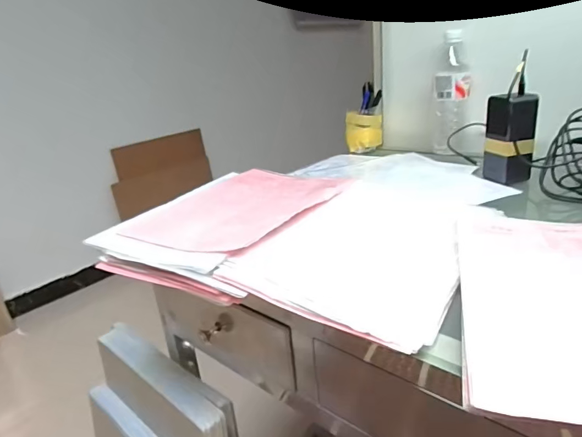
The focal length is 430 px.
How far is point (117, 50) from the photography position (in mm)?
2540

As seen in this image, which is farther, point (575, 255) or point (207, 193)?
point (207, 193)

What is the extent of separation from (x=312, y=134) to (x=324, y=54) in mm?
508

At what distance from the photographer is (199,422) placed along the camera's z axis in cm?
55.6

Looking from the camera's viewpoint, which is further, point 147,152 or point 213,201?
point 147,152

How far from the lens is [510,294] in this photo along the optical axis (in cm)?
43.8

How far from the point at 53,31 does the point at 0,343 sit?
1.673 meters

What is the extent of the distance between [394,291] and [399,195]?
0.237 m

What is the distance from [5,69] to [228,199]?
242.6 centimetres

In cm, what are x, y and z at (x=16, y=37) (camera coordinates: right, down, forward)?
(-148.4, -97.8, 230.1)

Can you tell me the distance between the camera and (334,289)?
16.23 inches

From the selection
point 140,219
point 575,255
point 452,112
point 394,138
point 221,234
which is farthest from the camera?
point 394,138

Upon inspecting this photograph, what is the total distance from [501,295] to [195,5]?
2.696m

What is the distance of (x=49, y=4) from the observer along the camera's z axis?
2260 mm

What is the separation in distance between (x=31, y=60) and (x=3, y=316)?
1.508m

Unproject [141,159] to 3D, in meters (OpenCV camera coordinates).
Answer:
(-0.754, -0.295, 2.139)

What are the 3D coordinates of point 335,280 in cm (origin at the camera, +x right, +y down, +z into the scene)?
(4.5, 6.3, 42.7)

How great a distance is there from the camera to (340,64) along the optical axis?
2.712 metres

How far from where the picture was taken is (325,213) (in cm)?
54.7

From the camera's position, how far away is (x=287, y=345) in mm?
440

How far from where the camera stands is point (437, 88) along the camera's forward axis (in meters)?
0.811

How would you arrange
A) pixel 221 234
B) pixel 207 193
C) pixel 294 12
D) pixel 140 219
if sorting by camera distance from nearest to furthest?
1. pixel 221 234
2. pixel 140 219
3. pixel 207 193
4. pixel 294 12
